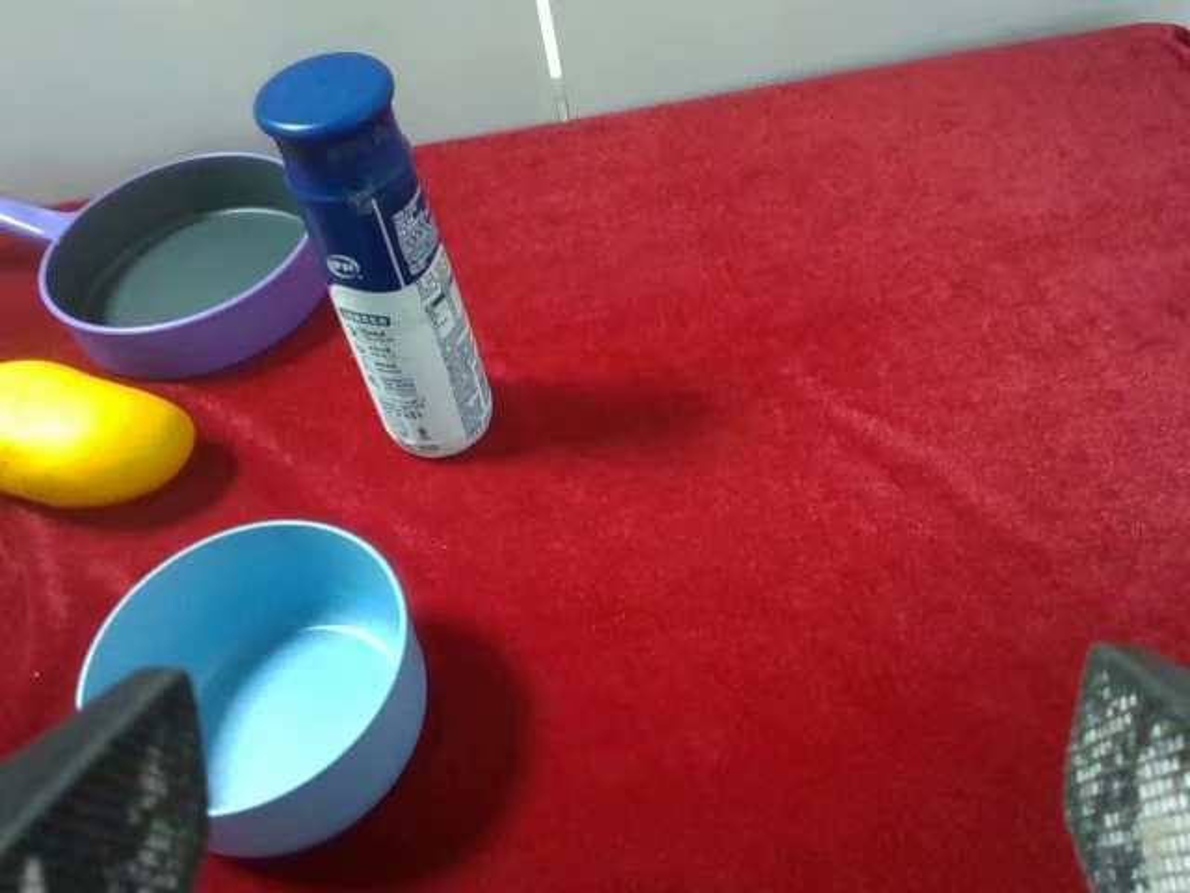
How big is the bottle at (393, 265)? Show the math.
Physical size ≈ 17.7 cm
Endpoints: (308, 59), (469, 448)
Size in the image = √((469 − 308)² + (448 − 59)²) = 421 px
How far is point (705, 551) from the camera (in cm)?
45.2
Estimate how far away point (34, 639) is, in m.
0.472
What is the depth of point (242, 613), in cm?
43.9
